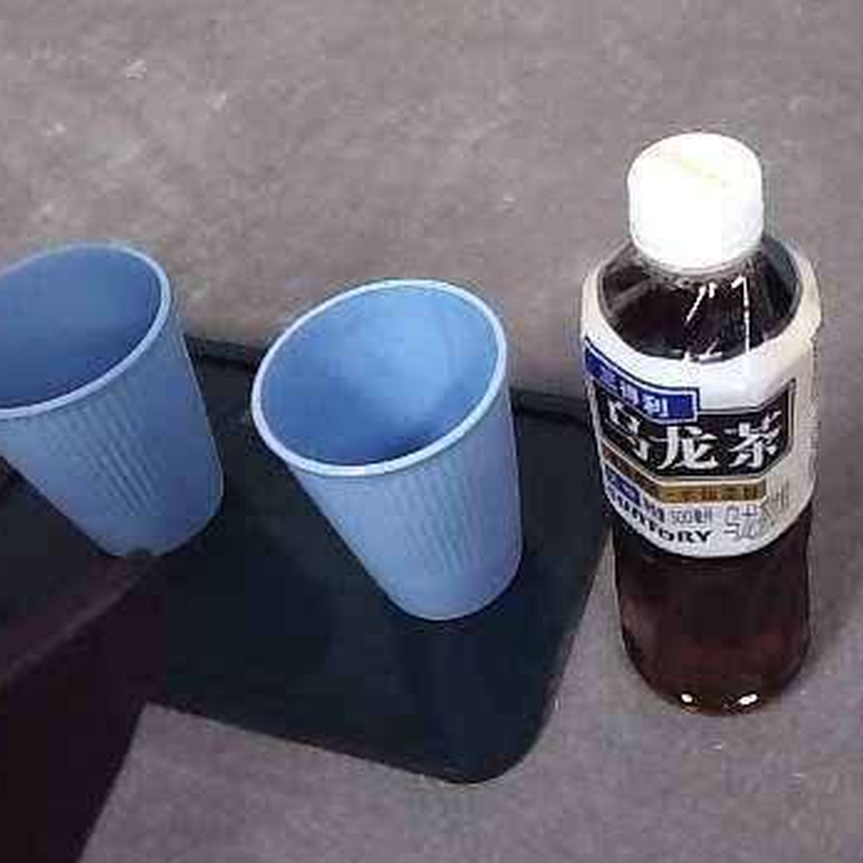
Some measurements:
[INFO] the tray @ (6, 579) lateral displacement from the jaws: left: 21 centimetres
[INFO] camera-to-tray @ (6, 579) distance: 45 centimetres
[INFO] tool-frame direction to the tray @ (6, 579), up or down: down
